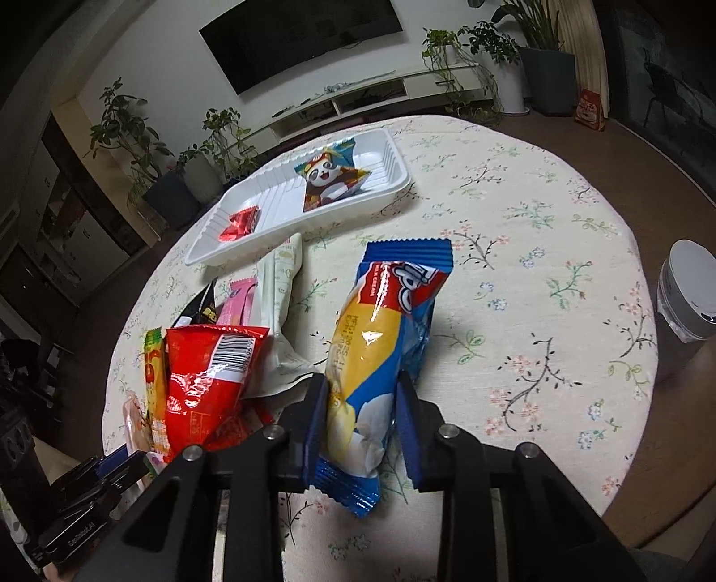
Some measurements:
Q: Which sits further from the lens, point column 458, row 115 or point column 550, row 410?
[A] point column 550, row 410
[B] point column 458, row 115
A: B
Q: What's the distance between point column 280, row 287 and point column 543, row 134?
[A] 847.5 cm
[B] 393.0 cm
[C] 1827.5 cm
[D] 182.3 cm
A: D
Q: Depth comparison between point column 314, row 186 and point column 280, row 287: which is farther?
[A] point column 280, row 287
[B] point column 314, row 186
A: B
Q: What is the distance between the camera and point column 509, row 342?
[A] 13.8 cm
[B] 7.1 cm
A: A
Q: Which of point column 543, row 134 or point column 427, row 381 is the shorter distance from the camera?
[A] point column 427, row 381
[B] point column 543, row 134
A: A
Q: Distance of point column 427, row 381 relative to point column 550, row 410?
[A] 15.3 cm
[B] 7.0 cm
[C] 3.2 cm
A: B
